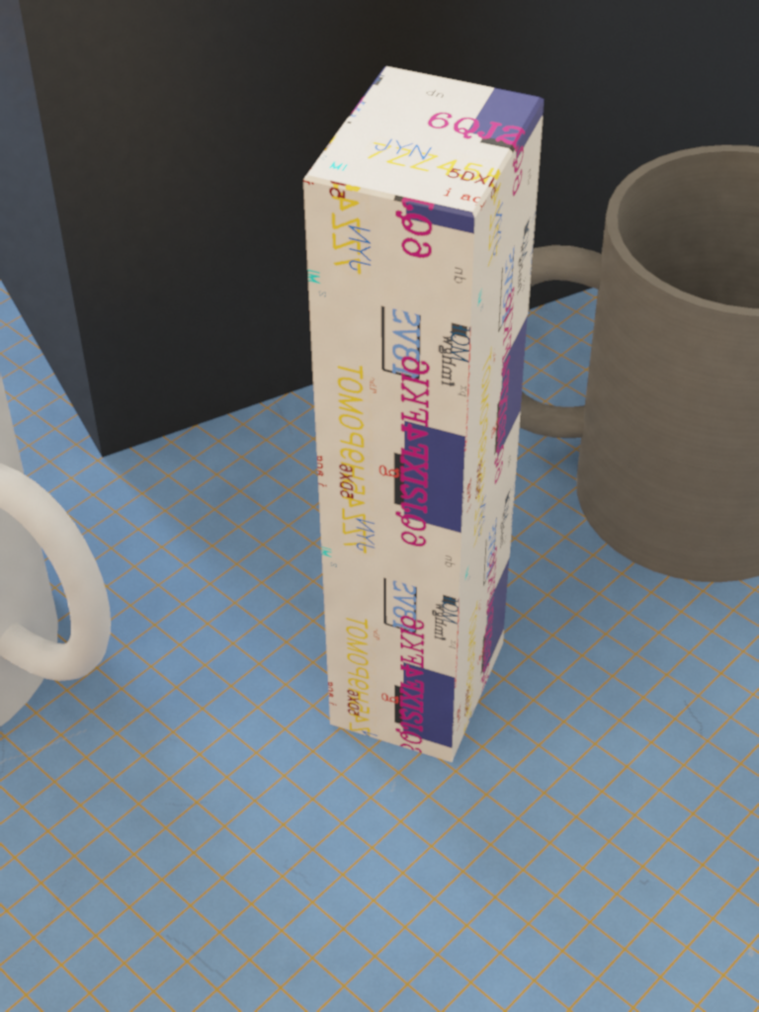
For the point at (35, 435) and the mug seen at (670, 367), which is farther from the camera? The more distant is the point at (35, 435).
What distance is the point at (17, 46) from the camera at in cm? It's about 43.7 cm away.
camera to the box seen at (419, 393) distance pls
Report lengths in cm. The depth is 35.6 cm.
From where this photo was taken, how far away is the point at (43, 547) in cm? The camera is 39.4 cm from the point at (43, 547).
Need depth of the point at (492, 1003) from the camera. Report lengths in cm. It's roughly 40.0 cm from the lens.
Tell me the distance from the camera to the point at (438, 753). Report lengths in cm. The camera is 44.9 cm from the point at (438, 753).
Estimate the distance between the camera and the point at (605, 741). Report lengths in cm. Maybe 45.5 cm.
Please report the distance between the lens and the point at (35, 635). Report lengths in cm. It's 44.4 cm away.
